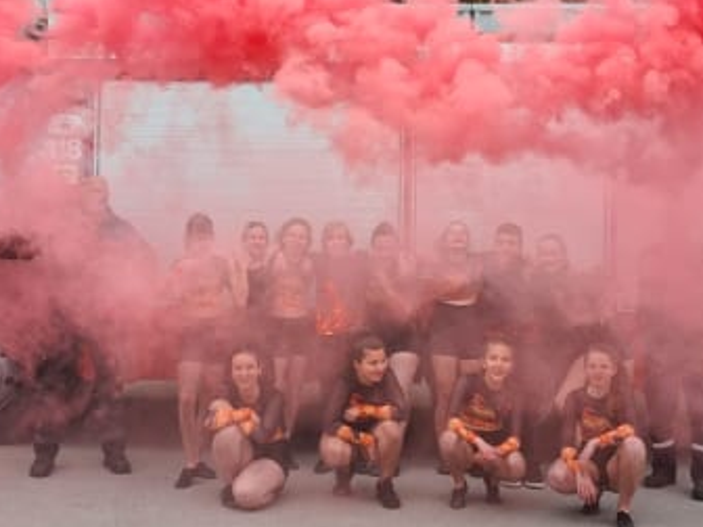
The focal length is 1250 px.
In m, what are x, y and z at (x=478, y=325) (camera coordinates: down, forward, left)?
(0.35, 7.18, -0.73)

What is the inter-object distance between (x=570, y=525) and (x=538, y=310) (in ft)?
4.94

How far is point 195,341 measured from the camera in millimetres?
7072

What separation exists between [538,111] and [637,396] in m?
1.74

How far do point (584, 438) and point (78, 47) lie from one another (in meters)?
3.70

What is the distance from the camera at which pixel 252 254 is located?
7.35m

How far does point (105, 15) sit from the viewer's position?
23.6ft

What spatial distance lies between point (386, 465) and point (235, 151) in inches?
92.4

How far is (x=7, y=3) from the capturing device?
7183mm

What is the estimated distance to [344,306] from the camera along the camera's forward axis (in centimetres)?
732

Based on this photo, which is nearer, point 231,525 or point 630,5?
point 231,525

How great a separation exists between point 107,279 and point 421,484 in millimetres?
2237

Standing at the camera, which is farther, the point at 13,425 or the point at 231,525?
the point at 13,425

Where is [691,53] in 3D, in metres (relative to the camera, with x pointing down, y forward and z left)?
(-1.17, 6.91, -1.89)

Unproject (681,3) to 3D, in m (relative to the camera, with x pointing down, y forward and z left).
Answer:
(-1.45, 6.90, -1.83)

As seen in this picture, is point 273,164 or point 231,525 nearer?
point 231,525

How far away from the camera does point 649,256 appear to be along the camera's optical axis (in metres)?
7.21

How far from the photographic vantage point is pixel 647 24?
6.96 metres

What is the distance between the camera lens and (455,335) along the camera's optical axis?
721 centimetres

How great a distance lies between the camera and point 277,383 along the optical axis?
23.0 feet

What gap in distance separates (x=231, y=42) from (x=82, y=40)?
88 centimetres
